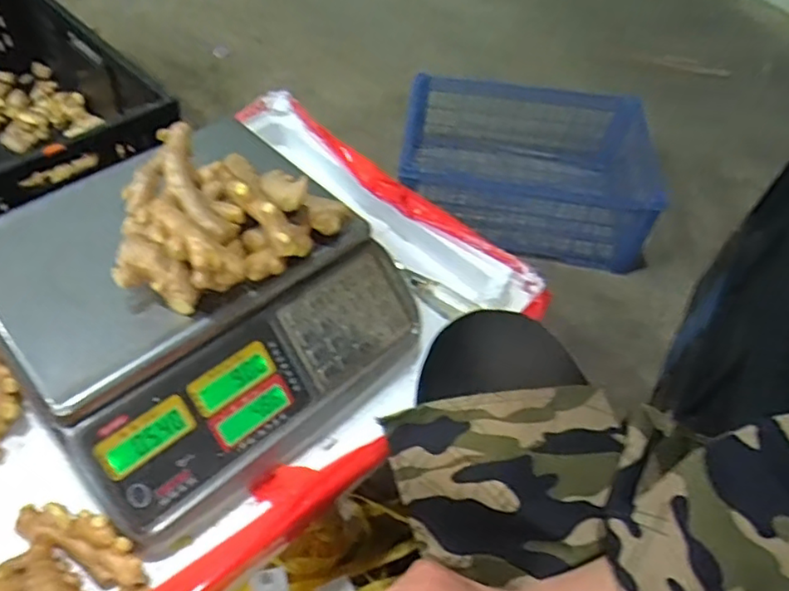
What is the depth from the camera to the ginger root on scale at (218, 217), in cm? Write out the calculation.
Edges: (157, 133), (351, 219)
Actual span across the view ≈ 18.0 cm
Apparent span = √((351 − 157)² + (219 − 133)²) = 212 px
Focal length ≈ 610 px
Distance from the camera = focal length × actual span ÷ apparent span = 610 × 18.0 ÷ 212 = 51.8 cm
